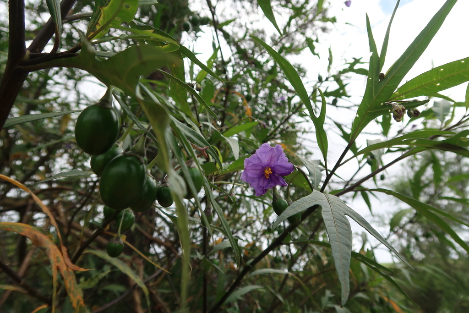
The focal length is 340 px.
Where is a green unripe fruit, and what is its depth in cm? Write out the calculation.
Position in the image: (122, 181)
Endpoints: (111, 207), (134, 156)
Size in the image = sqrt((134 - 111)^2 + (207 - 156)^2) = 56 px
Physical size: about 2.7 cm
Distance = focal length * physical size / size in the image = 340 * 2.7 / 56 = 16.4 cm
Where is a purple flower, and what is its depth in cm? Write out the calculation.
Position in the image: (266, 168)
Endpoints: (249, 183), (284, 152)
Size in the image = sqrt((284 - 249)^2 + (183 - 152)^2) = 47 px
Physical size: about 3.6 cm
Distance = focal length * physical size / size in the image = 340 * 3.6 / 47 = 26.0 cm
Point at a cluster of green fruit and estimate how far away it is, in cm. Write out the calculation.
Position in the image: (117, 170)
Endpoints: (92, 105), (122, 249)
Size in the image = sqrt((122 - 92)^2 + (249 - 105)^2) = 147 px
Physical size: about 7.3 cm
Distance = focal length * physical size / size in the image = 340 * 7.3 / 147 = 16.9 cm
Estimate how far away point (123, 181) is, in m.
0.162
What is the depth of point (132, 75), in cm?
12.6
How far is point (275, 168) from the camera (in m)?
0.271
